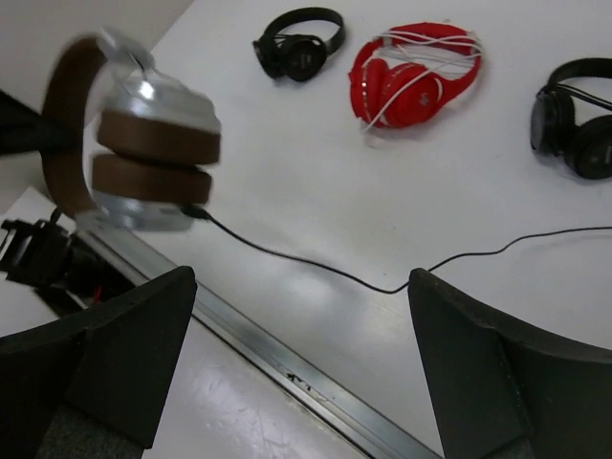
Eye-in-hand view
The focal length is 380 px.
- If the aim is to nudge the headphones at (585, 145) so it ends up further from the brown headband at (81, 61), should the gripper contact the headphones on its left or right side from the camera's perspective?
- Left.
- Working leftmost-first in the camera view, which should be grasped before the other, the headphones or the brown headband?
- The brown headband.
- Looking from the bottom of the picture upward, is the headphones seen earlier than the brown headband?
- Yes.
